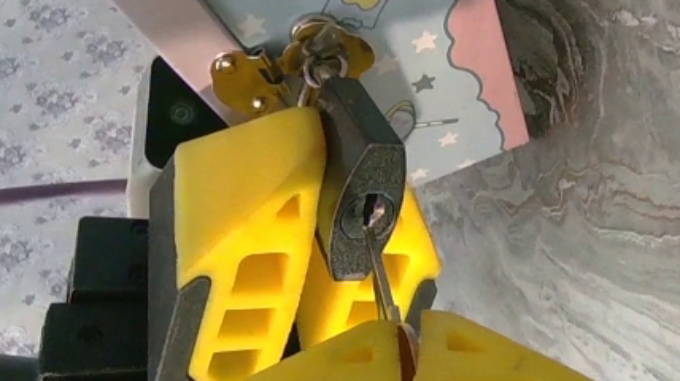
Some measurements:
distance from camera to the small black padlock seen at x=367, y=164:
11.2cm
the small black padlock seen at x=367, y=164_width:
1.6cm
